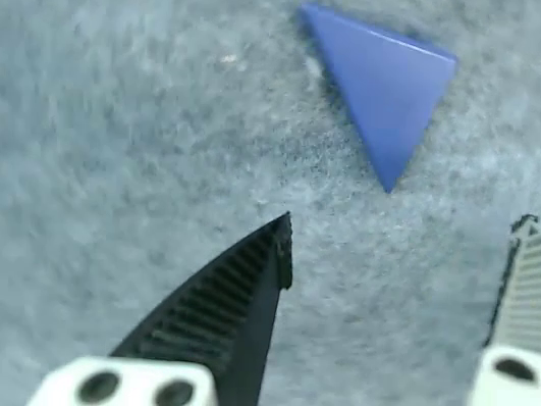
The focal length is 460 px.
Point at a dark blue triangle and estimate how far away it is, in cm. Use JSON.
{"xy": [384, 100], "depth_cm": 13.4}
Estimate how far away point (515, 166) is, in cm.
14.5
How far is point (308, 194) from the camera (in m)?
0.154
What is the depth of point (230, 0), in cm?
13.3
